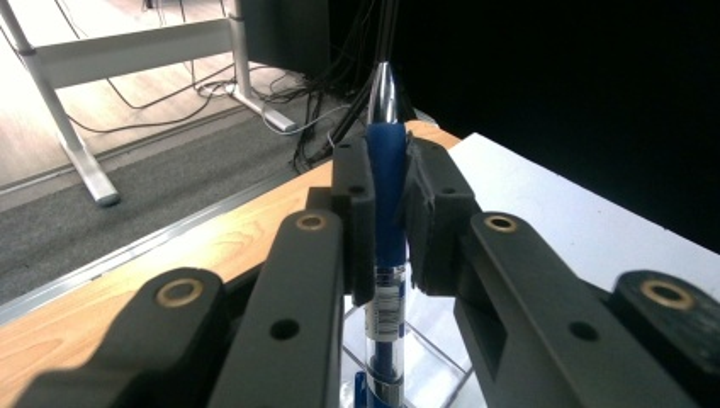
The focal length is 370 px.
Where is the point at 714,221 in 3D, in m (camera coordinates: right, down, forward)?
(0.865, 0.043, 0.894)

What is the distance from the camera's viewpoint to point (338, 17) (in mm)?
1624

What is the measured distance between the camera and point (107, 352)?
0.048 m

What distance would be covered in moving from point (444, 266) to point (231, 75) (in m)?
2.302

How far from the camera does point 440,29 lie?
1275 millimetres

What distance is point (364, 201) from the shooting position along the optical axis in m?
0.076

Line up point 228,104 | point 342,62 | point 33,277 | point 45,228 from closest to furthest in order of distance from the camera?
1. point 33,277
2. point 45,228
3. point 342,62
4. point 228,104

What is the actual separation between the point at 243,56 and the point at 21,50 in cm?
81.1

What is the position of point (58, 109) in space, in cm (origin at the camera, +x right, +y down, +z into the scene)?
(-107.9, -33.8, 130.9)

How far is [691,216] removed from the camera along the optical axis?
92.1cm

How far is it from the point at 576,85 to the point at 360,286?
1159 millimetres

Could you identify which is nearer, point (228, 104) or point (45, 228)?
point (45, 228)

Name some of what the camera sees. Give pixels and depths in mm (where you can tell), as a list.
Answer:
- clear box [433,357]
- blue pen [388,211]: 97 mm

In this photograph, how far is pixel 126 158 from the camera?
1467 mm

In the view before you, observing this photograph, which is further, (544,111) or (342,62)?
(342,62)

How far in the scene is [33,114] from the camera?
1608 mm

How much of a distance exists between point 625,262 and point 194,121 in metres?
1.770

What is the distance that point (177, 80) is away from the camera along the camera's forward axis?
2.013 metres
